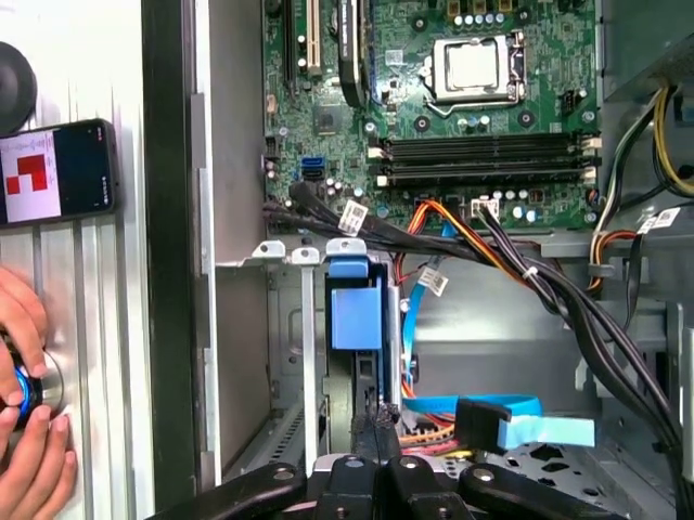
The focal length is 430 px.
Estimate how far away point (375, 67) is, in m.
0.32
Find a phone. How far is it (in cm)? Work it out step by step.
Location: (59, 170)
Endpoints: (51, 127), (61, 220)
Size in the image = √((61 - 51)² + (220 - 127)²) = 94 px
True size ≈ 7.9 cm
Depth = focal length · true size / size in the image = 430 · 7.9 / 94 = 36.1 cm
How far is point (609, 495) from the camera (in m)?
0.23
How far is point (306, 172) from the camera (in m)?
0.32
